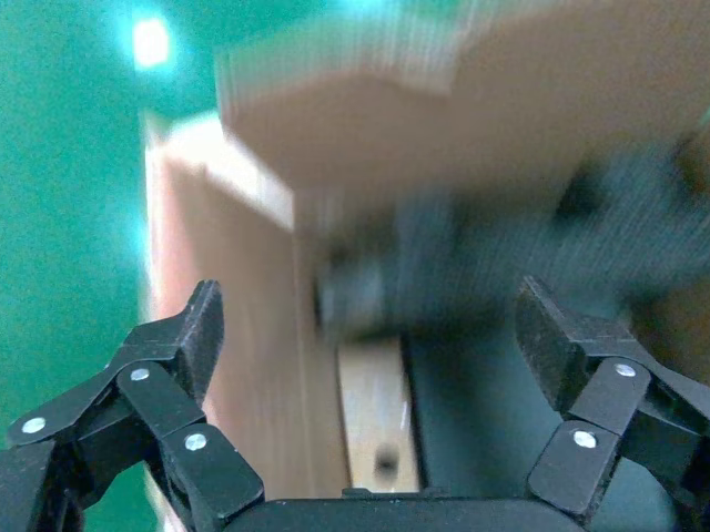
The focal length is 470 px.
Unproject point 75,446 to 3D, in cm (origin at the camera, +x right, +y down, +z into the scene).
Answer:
(-5.5, 3.6, 9.2)

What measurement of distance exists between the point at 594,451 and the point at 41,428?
0.335 feet

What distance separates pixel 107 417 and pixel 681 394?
12.0 centimetres

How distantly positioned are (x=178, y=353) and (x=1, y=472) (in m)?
0.042

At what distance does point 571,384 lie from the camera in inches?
4.88

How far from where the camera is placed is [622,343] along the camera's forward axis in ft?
0.401

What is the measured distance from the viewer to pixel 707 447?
0.098 meters

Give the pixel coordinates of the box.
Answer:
[379,416]

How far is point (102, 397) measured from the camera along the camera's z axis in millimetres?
102

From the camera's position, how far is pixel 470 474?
0.252 metres

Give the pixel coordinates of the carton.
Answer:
[531, 100]

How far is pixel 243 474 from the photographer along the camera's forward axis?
7.9 centimetres

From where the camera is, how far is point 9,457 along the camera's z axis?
0.273 feet

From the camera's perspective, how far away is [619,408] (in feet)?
0.316

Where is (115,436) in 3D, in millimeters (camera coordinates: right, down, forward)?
(-50, 36, 98)
